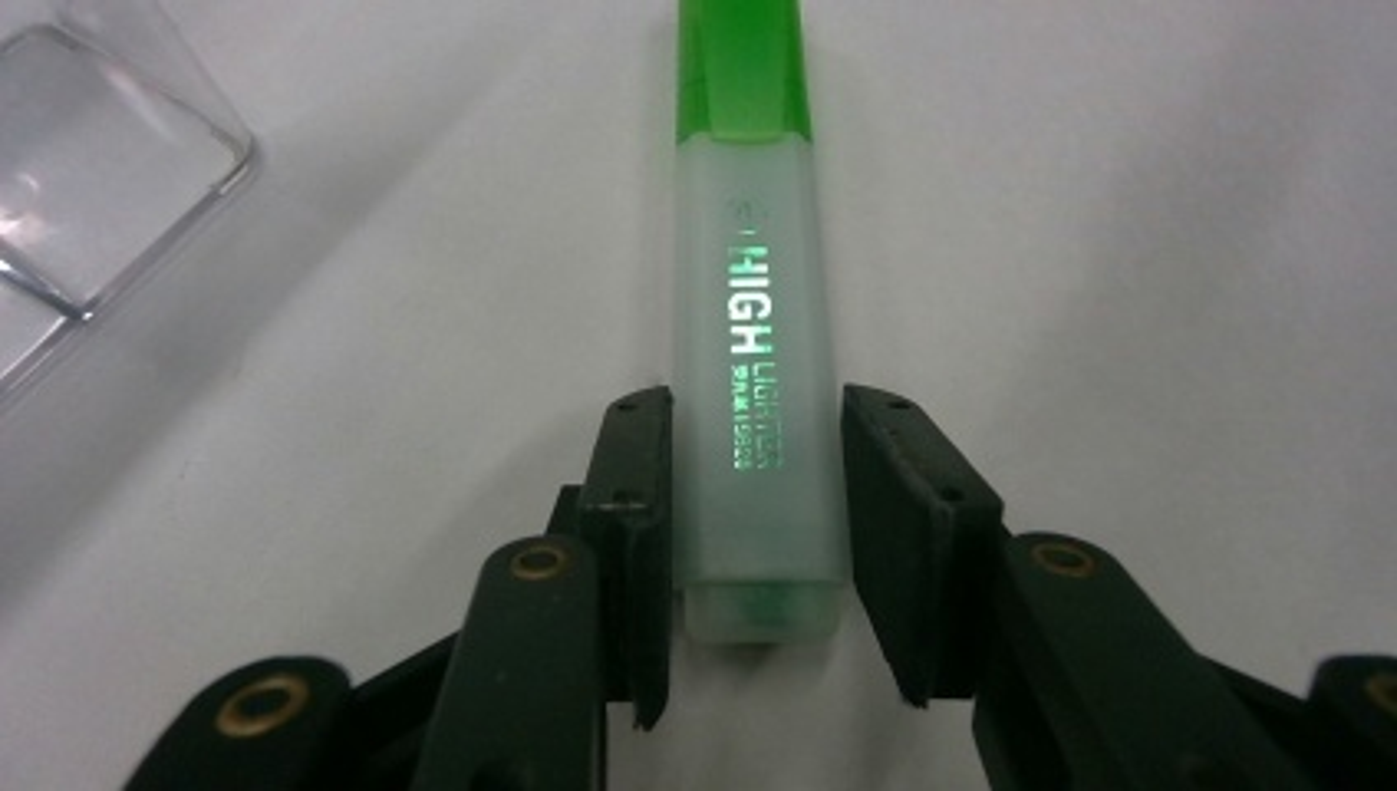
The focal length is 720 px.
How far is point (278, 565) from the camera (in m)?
0.106
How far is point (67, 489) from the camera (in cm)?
10.9
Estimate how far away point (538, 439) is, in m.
0.116
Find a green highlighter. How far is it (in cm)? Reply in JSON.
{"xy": [759, 482], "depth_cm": 8.3}
